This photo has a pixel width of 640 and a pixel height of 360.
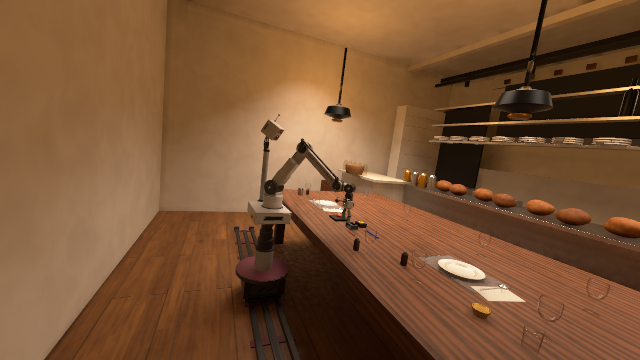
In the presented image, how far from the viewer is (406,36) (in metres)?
4.324

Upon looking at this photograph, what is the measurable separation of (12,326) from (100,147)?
4.155ft

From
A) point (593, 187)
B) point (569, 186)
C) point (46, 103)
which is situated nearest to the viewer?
point (46, 103)

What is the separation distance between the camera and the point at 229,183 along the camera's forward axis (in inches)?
184.65

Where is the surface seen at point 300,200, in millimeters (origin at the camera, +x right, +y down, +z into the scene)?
(-230, 242, 3024)

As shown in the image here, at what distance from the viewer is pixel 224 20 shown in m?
4.234

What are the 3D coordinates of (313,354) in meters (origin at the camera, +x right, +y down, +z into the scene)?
(-0.044, 1.190, 1.747)

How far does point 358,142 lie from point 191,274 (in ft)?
13.261

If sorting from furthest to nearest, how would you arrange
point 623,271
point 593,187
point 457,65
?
point 457,65 → point 593,187 → point 623,271

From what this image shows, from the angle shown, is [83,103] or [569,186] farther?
[569,186]

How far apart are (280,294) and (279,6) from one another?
3967 millimetres

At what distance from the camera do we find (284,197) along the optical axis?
3.081 m

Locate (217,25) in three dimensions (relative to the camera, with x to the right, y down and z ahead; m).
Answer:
(-1.684, -2.539, 4.210)

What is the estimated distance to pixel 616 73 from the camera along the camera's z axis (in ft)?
10.739

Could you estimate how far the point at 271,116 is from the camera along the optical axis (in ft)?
15.632

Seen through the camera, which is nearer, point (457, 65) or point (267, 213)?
point (267, 213)

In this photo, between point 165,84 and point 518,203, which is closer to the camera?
point 518,203

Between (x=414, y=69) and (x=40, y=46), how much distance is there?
222.19 inches

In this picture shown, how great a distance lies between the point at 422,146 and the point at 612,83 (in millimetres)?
2807

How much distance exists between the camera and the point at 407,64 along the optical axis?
5630 millimetres

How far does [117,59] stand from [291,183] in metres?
3.325

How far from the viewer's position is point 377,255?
167.5cm

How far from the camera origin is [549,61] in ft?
12.610
